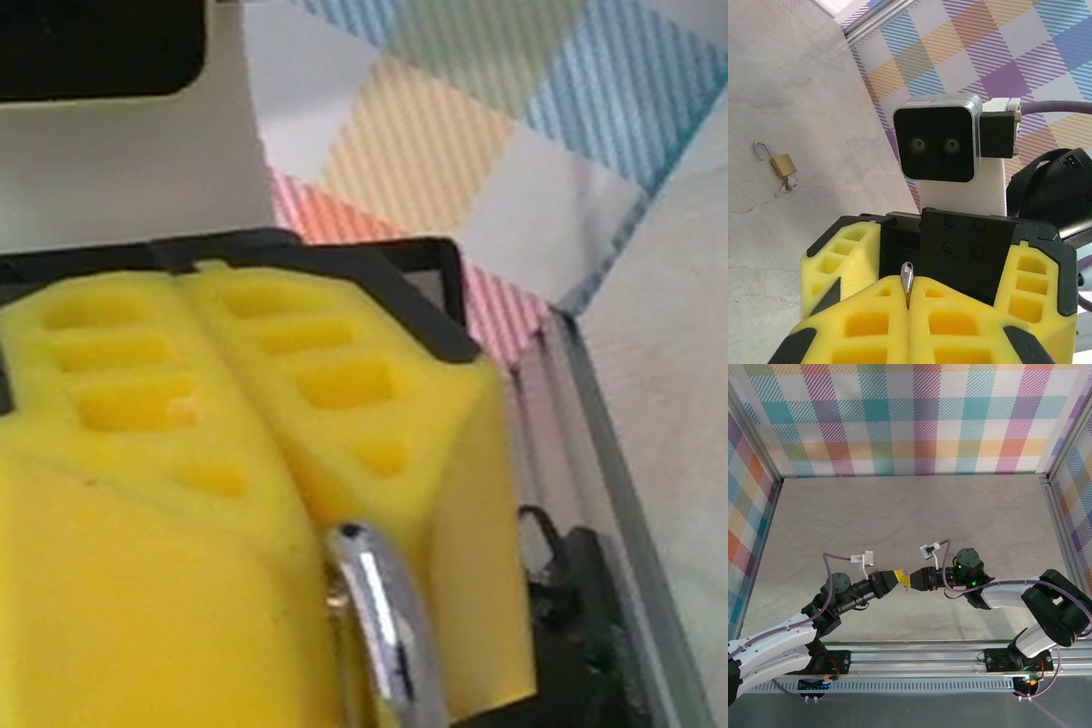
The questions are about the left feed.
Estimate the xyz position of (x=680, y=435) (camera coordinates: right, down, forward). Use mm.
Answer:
(133, 30, 472)

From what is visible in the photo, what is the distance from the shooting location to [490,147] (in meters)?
0.655

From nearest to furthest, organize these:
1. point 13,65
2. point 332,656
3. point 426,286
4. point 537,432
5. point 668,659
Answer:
point 332,656 → point 13,65 → point 426,286 → point 668,659 → point 537,432

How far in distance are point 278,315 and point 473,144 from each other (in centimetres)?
54.6

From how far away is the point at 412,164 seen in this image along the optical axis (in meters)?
0.660

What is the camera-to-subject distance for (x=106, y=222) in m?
0.159

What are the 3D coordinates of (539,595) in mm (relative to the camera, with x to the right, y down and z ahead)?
(75, 98, 475)

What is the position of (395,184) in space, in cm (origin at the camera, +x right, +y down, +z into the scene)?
(1.9, -10.3, 66.6)

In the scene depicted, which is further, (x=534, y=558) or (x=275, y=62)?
(x=275, y=62)

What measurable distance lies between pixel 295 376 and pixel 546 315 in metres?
0.607

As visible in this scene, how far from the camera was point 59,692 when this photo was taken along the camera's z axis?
0.090 metres

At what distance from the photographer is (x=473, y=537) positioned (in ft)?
0.305

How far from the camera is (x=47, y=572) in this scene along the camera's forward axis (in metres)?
0.089

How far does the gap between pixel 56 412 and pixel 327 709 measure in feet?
0.114

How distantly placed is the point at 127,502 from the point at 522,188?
60.2 cm

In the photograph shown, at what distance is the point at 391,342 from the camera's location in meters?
0.113

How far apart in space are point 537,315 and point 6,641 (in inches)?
24.62

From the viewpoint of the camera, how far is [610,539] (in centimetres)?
48.9

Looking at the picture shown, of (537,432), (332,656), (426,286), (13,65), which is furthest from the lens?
(537,432)

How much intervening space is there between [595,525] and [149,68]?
39.9cm

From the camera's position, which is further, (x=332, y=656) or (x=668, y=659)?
(x=668, y=659)

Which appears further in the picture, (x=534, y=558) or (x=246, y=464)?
(x=534, y=558)

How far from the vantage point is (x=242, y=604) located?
81 millimetres
